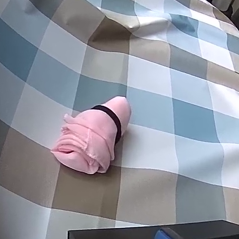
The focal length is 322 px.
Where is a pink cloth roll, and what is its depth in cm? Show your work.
Location: (91, 141)
Edge pixels: (75, 170), (104, 103)
Apparent span = sqrt((104 - 75)**2 + (170 - 103)**2) = 73 px
Physical span ~ 7.2 cm
Depth = focal length * physical span / apparent span = 322 * 7.2 / 73 = 31.8 cm
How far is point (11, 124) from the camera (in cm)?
30.7
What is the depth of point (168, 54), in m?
0.449
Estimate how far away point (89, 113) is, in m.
0.305
